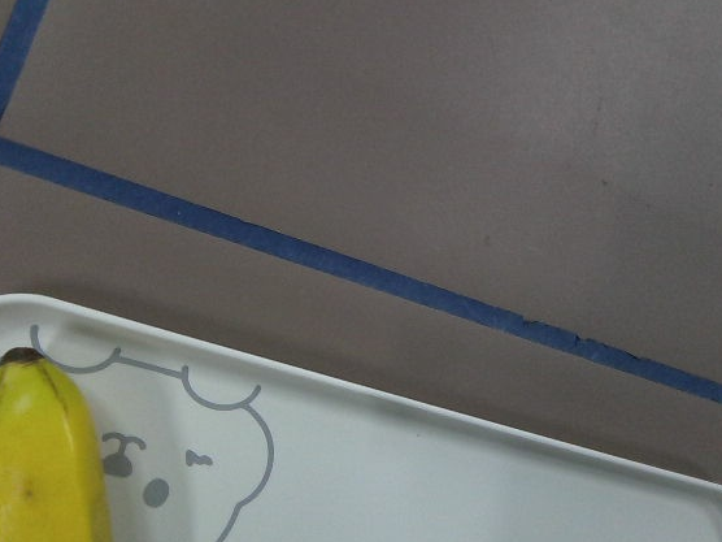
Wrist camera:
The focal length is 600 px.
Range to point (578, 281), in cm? Its depth is about 28.9 cm.
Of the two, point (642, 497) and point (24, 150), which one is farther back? It's point (642, 497).
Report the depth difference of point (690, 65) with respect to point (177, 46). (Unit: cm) 7.4 cm behind.
